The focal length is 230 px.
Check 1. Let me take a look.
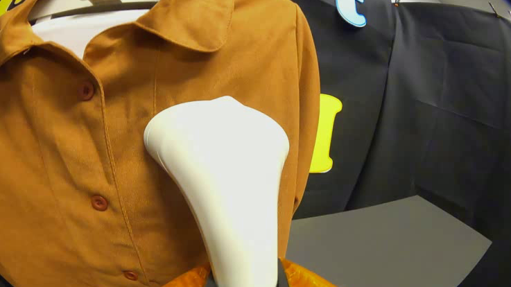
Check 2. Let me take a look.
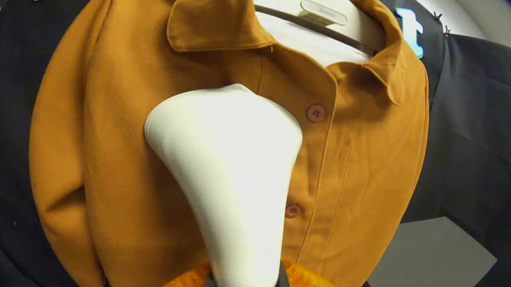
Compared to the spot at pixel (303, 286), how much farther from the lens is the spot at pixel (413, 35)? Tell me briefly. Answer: by 56.1 cm
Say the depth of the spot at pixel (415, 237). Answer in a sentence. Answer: It's roughly 35.7 cm from the lens.
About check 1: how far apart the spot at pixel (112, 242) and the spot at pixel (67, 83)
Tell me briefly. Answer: Approximately 15.3 cm.
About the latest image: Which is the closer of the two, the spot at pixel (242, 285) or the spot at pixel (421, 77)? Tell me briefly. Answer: Should be the spot at pixel (242, 285).
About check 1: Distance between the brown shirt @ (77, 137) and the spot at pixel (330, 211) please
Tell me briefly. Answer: Roughly 106.1 cm in a straight line.
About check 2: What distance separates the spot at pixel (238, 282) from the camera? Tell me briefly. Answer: Looks like 9.3 cm.
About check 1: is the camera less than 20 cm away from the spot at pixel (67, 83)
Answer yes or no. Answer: yes
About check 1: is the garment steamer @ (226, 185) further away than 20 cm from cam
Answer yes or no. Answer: no
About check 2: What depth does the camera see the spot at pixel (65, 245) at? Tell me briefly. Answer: Close to 12.4 cm.
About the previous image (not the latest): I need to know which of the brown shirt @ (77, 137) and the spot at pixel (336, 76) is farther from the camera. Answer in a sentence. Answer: The spot at pixel (336, 76) is deeper.
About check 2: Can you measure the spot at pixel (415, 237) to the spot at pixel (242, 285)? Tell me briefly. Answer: About 46.4 cm apart.
